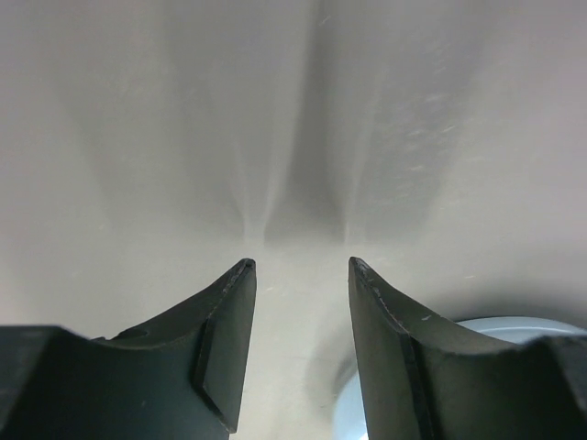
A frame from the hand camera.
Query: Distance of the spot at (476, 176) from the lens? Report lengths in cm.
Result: The camera is 13.7 centimetres from the spot at (476, 176).
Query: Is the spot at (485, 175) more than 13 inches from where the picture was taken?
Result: No.
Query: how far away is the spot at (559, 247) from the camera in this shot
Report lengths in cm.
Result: Approximately 15.8 centimetres.
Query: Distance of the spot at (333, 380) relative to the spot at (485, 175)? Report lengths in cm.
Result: About 16.6 centimetres apart.
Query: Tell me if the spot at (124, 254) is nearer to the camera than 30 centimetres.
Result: Yes.
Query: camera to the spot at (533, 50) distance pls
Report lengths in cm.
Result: Roughly 10.9 centimetres from the viewpoint.
